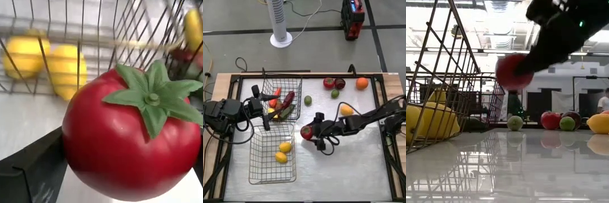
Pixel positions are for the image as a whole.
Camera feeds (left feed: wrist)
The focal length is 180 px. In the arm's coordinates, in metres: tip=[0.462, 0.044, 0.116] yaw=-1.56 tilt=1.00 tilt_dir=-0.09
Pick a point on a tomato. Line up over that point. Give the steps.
Tomato: at (132, 132)
Going straight down, the gripper lands at: (128, 134)
Error right in the image ≈ -0.007 m, after correcting for the viewing angle (in raw pixels, the point is right of the landing spot)
Error up in the image ≈ -0.016 m
Image right, in the arm's axes = (cos(yaw), sin(yaw)) = (cos(-1.56), sin(-1.56)) = (0.011, -1.000)
Image up, in the arm's axes = (-sin(yaw), cos(yaw)) = (1.000, 0.011)
Move = error right × image right + error up × image up = -0.007 × (0.011, -1.000) + (-0.016) × (1.000, 0.011) = (-0.016, 0.007) m
Goal = tip + move = (0.462, 0.044) + (-0.016, 0.007) = (0.446, 0.051) m
Distance to move = √((-0.016)² + 0.007²) = 0.017 m
Lined up to begin with (within 0.02 m)? 0.017 < 0.02, so yes
